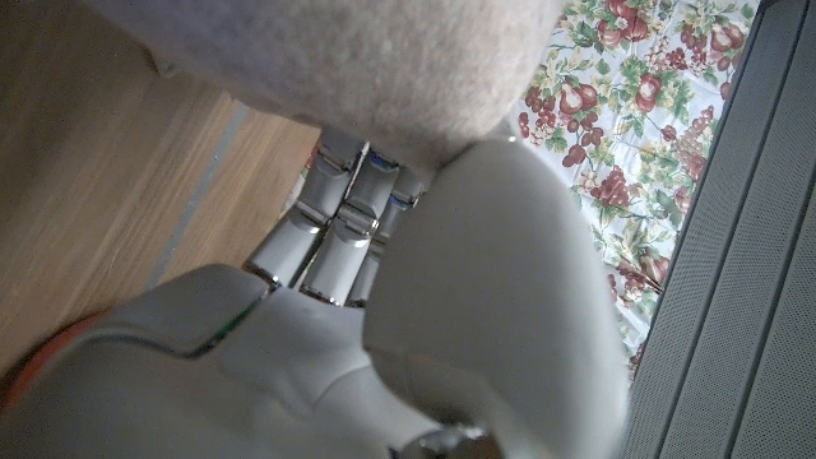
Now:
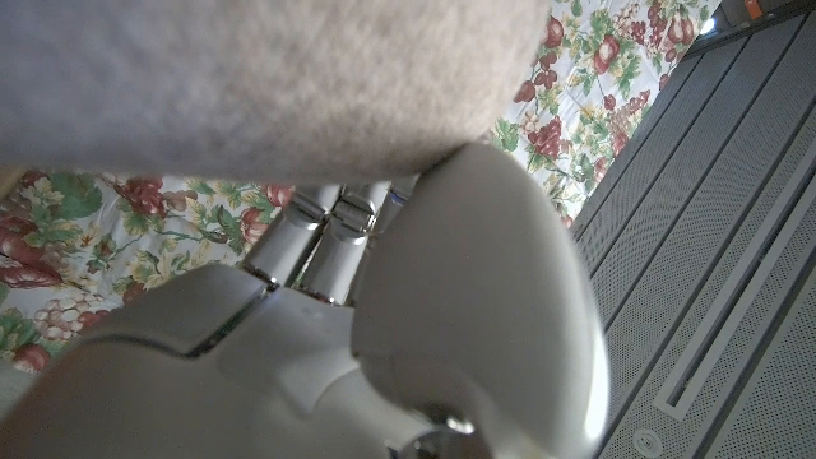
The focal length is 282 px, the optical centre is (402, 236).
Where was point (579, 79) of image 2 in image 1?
[627, 125]
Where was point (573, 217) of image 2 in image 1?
[668, 257]
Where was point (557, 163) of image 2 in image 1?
[631, 209]
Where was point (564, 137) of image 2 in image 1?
[629, 182]
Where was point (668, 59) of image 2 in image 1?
[722, 68]
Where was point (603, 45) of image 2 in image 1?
[642, 85]
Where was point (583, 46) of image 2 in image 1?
[621, 96]
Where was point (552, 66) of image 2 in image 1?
[595, 124]
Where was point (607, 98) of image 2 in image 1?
[665, 130]
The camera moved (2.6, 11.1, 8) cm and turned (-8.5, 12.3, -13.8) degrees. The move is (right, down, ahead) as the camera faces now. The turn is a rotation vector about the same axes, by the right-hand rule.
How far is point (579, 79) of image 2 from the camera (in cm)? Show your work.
In image 1: (627, 125)
Lens distortion: small, but non-square pixels can throw off triangulation
Estimated depth: about 67.3 cm
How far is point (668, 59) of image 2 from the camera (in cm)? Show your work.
In image 1: (722, 68)
Lens distortion: small, but non-square pixels can throw off triangulation
Estimated depth: about 73.8 cm
